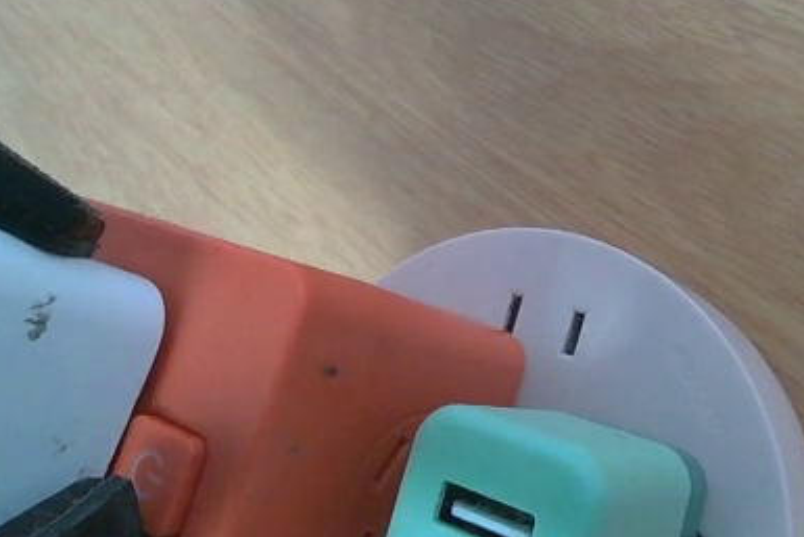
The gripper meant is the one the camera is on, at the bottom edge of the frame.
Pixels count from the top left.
Q1. From the tips of the fingers, how far forward along the approach axis is the socket at pixel (631, 352)?
A) 80 millimeters
B) 21 millimeters
C) 41 millimeters
A1. C

Q2. Give the horizontal offset in the image from the fingertips to the socket at pixel (631, 352).
A) 23 millimeters left
B) 23 millimeters right
A2. B

